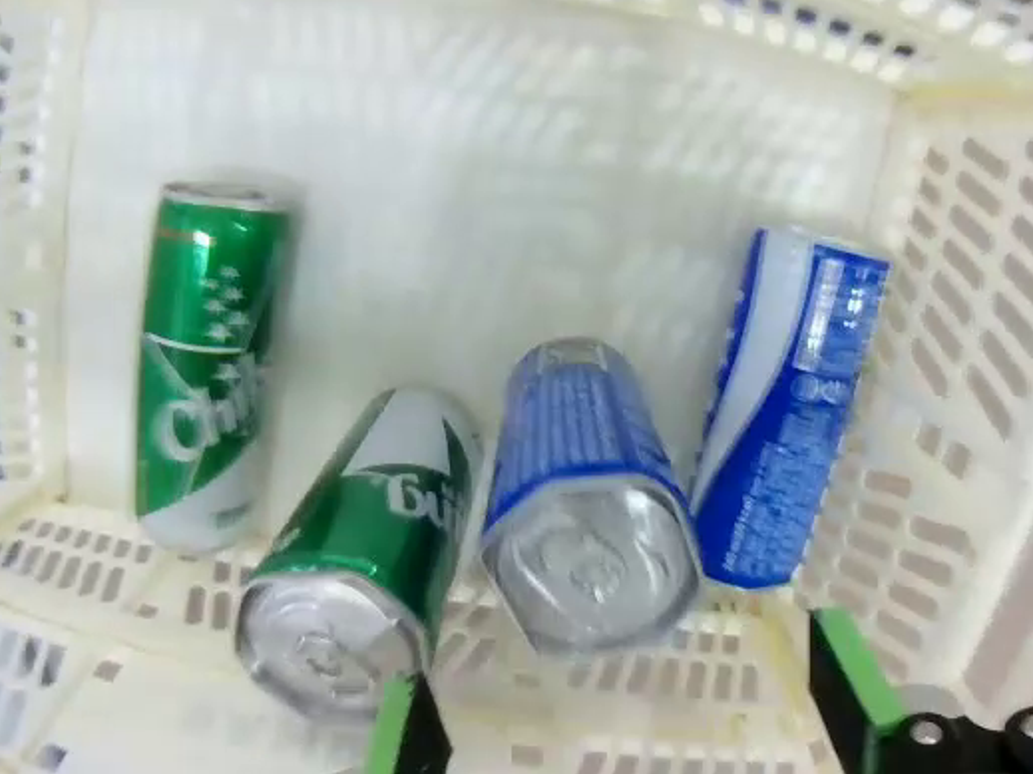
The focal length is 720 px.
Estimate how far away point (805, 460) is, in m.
0.25
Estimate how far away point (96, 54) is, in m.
0.21
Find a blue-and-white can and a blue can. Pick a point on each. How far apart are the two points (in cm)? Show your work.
Blue-and-white can: pixel (791, 404), depth ≈ 24.2 cm
Blue can: pixel (582, 494), depth ≈ 15.4 cm
Offset across the image ≈ 7.4 cm
Depth offset = 24.2 - 15.4 = 8.8 cm
Total distance = √(offset across the image² + depth offset²) = √(7.4² + 8.8²) = 11.5 cm
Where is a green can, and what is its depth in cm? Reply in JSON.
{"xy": [204, 369], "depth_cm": 22.0}
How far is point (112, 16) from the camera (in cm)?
20.0
